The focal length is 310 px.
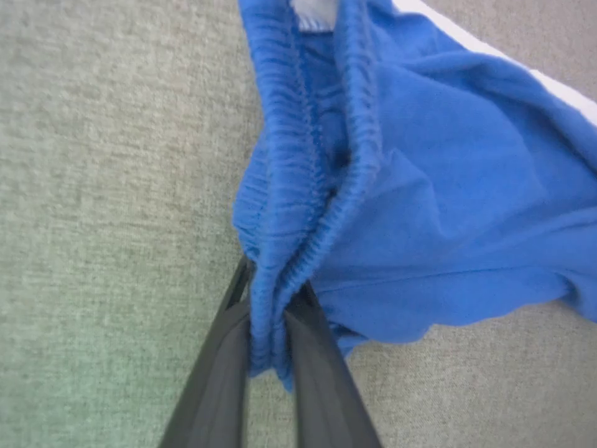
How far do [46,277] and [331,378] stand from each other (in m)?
0.08

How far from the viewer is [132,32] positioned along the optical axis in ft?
0.29

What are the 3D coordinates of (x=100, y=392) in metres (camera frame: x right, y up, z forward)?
(-0.058, -0.050, 0.087)

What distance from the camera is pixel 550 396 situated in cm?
16.8

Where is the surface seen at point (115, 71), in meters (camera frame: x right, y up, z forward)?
(-0.054, 0.045, 0.086)

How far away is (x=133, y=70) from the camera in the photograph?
8.8cm

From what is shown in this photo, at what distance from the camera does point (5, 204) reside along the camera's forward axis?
7.7cm

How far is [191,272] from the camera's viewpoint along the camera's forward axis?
0.10 metres

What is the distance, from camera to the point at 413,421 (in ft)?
0.44

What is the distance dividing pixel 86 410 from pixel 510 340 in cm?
17.4

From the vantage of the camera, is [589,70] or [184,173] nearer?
[184,173]

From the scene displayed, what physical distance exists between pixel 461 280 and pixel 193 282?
3.87 inches

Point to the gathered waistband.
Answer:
(321, 156)

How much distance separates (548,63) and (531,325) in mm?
138

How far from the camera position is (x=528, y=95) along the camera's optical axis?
12.3 cm

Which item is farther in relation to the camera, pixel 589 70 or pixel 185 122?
pixel 589 70

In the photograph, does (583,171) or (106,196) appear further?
(583,171)

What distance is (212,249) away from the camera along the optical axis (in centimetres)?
9.6
